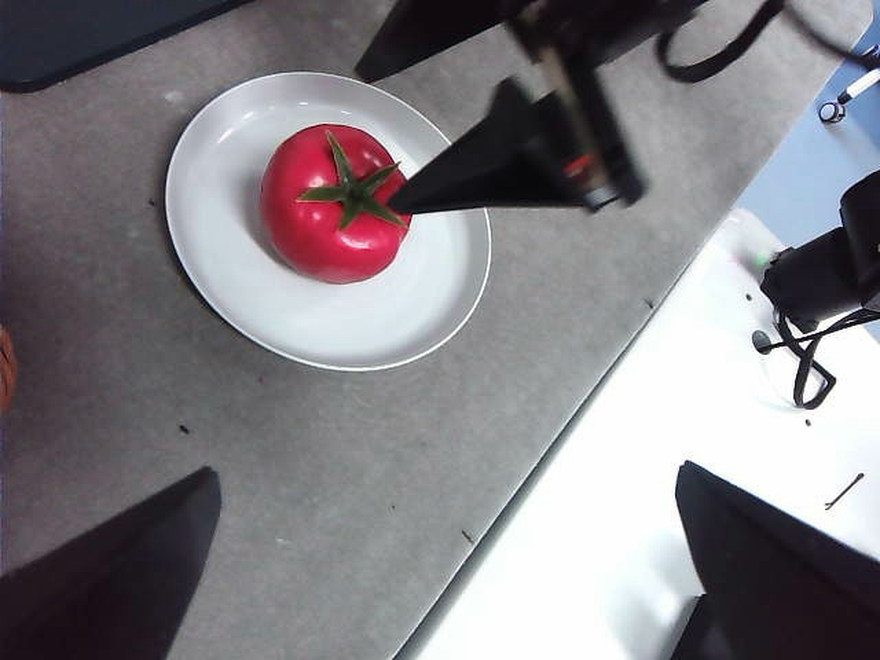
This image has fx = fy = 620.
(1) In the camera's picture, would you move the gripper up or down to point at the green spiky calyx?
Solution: up
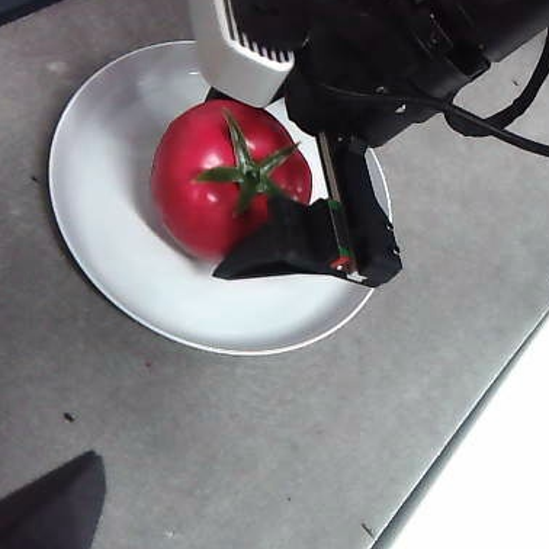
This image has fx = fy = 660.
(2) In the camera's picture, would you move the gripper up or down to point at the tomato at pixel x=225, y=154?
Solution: up
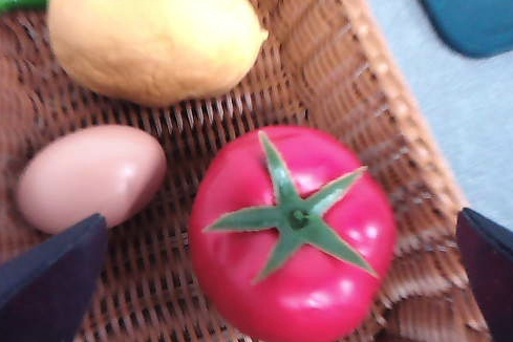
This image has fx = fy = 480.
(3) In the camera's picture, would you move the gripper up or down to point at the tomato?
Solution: down
